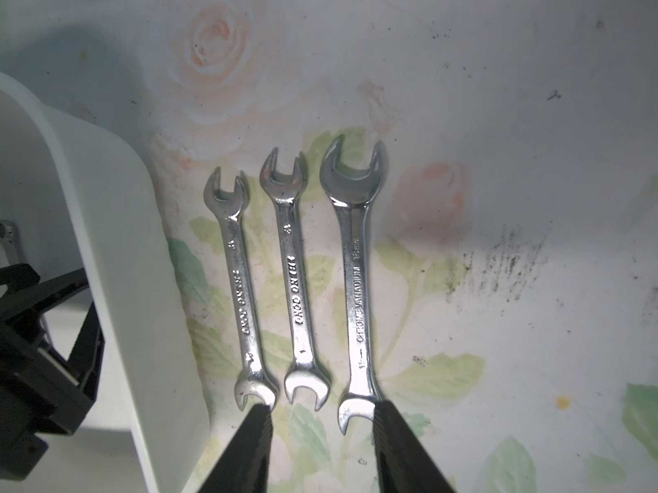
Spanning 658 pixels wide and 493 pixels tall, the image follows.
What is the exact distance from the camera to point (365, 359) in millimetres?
173

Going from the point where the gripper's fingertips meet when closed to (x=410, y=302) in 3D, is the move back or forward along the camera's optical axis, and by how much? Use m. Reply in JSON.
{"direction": "forward", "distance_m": 0.073}

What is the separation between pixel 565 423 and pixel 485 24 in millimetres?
209

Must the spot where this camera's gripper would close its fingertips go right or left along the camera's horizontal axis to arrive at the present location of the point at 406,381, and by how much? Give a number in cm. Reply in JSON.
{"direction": "right", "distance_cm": 5.3}

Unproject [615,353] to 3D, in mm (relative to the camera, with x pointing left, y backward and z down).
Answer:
(-155, -157, 54)

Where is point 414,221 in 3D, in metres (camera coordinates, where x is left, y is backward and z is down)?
(-0.048, -0.161, -0.013)

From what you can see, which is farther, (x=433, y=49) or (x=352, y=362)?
(x=352, y=362)

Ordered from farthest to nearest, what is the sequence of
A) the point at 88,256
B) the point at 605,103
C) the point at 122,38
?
the point at 122,38, the point at 605,103, the point at 88,256

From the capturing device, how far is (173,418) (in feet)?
0.507

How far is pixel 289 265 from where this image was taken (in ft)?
0.559

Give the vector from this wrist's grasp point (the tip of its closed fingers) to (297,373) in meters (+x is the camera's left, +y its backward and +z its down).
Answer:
(0.016, -0.086, 0.025)

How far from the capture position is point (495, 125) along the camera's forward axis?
15.0 centimetres

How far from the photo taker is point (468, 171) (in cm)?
15.4

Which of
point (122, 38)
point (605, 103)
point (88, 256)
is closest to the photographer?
point (88, 256)

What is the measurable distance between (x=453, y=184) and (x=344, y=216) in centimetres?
6.1

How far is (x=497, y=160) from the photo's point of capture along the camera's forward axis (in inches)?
5.98

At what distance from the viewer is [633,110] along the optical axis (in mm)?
142

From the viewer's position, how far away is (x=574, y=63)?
5.62 inches

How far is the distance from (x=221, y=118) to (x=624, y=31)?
204 mm

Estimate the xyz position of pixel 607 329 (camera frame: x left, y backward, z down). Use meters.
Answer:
(-0.149, -0.156, 0.042)

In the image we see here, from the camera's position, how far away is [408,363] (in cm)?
17.2

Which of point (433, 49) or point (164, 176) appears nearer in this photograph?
point (433, 49)

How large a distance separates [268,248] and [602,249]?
0.181 meters

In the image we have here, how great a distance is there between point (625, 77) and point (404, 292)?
141mm

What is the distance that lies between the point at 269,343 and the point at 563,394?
0.175 m

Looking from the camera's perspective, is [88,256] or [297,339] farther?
[297,339]

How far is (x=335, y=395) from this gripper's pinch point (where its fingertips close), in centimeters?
9.5
